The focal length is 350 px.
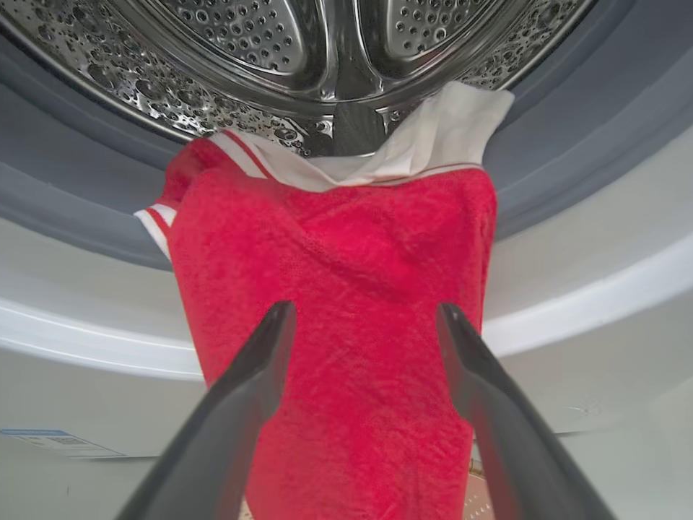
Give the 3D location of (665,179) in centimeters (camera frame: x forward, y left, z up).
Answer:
(12.7, -12.4, 3.2)

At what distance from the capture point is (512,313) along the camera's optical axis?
194 mm

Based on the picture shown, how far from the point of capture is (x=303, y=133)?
42.4cm

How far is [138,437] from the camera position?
28.7 centimetres

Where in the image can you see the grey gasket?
(55, 188)

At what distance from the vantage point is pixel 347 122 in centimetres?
42.0

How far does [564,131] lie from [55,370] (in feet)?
0.924

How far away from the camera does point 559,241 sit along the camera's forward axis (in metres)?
0.153

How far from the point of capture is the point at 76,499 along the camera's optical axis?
0.970ft

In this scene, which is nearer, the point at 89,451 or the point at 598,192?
the point at 598,192

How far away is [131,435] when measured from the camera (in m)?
0.283

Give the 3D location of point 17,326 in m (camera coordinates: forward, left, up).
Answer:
(0.190, 0.174, -0.035)

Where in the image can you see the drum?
[314,44]

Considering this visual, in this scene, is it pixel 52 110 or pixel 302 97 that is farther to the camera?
pixel 302 97

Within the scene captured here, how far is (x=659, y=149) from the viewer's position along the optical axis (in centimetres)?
12.3

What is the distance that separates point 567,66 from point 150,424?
0.342 m

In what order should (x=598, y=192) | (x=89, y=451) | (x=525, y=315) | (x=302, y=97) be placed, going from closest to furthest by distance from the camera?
(x=598, y=192) < (x=525, y=315) < (x=89, y=451) < (x=302, y=97)

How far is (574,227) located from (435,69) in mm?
345

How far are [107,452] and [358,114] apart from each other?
0.430m
